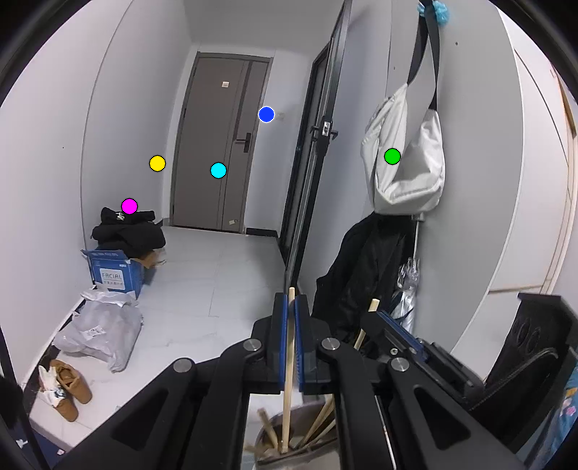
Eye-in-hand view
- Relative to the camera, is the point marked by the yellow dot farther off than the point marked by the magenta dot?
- yes
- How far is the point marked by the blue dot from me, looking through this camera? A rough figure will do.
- Roughly 203 cm from the viewpoint.
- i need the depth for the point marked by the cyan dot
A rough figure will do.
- Somewhere near 217 cm.
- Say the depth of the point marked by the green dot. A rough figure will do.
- About 39 cm from the camera.
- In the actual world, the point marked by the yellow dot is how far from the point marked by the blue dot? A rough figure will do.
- Somewhere around 121 cm.
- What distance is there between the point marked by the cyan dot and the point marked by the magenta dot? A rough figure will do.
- approx 106 cm
